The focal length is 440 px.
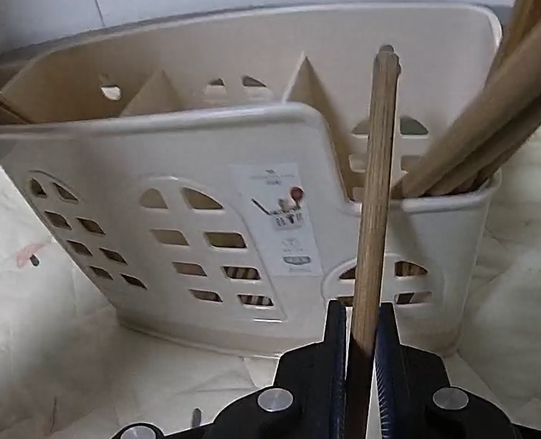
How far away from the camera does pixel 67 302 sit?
0.872 feet

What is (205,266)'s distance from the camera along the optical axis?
0.163m

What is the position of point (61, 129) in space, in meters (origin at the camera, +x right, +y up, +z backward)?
(-0.067, 0.027, -0.126)

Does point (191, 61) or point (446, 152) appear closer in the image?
point (446, 152)

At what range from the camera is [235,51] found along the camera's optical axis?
164 mm

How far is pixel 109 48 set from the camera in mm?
177

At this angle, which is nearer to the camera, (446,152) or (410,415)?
(410,415)

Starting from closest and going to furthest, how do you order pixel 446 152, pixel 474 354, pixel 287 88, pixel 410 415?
pixel 410 415
pixel 446 152
pixel 287 88
pixel 474 354

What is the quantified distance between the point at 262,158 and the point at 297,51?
65 millimetres

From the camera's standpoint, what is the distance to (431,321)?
170mm

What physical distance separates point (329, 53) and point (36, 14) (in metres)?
0.286

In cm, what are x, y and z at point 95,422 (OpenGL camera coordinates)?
(-9.8, -10.7, -20.5)

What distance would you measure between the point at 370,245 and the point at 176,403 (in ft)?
0.486

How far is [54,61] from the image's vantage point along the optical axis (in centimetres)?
18.2

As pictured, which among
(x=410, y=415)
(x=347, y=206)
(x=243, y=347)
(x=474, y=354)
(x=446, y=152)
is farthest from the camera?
(x=243, y=347)

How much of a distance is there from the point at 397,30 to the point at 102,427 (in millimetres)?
230

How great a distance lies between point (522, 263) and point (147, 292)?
0.638 ft

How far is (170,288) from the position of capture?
18.6cm

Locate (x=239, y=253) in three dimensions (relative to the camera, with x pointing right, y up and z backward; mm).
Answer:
(-11, -11, -150)

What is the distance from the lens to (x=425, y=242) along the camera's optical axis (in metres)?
0.133

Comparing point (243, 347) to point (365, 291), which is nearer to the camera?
point (365, 291)

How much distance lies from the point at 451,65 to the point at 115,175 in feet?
0.392

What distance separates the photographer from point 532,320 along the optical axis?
18.9cm
